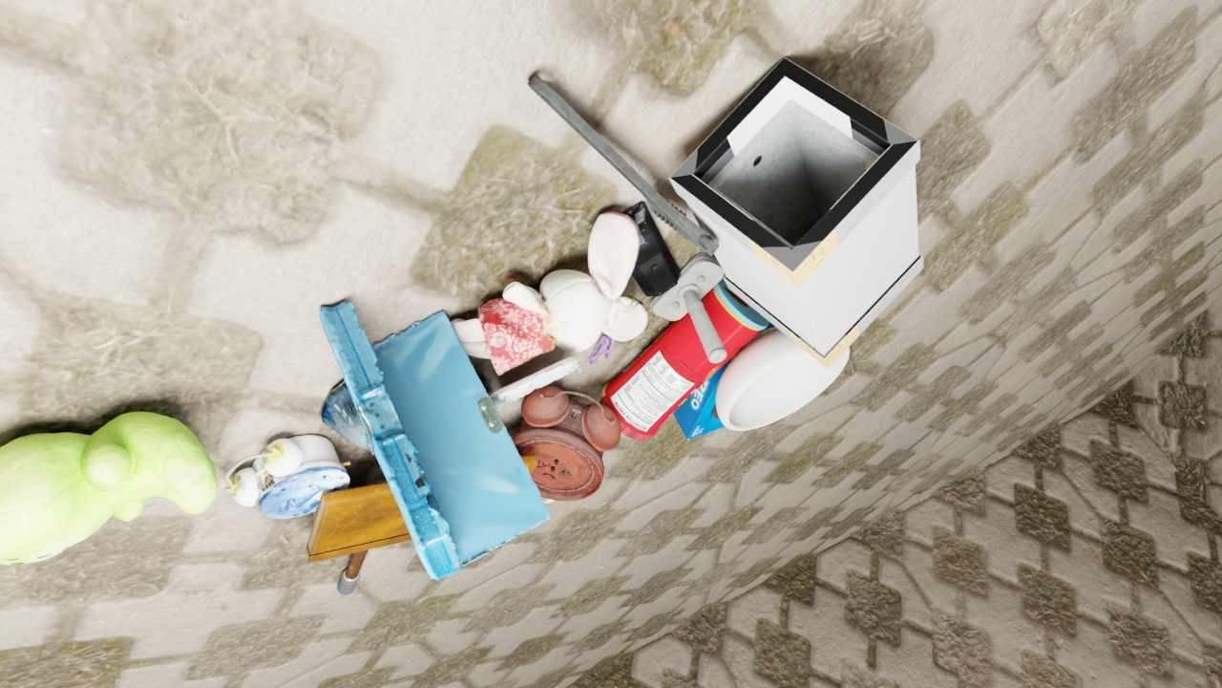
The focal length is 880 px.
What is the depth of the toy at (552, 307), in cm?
82.7
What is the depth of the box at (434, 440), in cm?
72.2
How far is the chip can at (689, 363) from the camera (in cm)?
103.8
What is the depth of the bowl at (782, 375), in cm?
106.6
